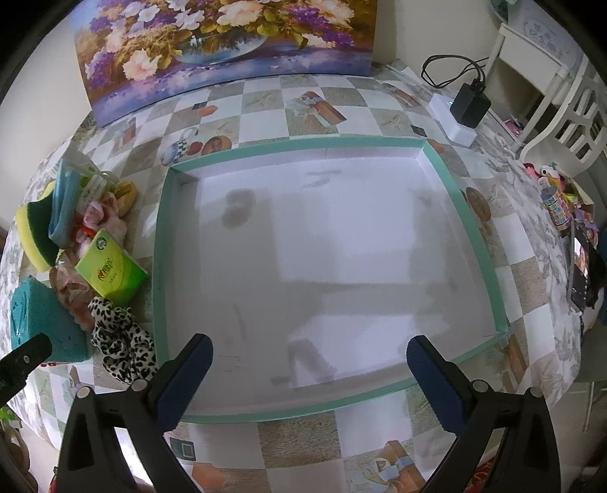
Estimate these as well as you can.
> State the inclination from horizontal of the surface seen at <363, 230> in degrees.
0
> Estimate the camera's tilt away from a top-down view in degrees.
25
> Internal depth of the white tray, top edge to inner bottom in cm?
2
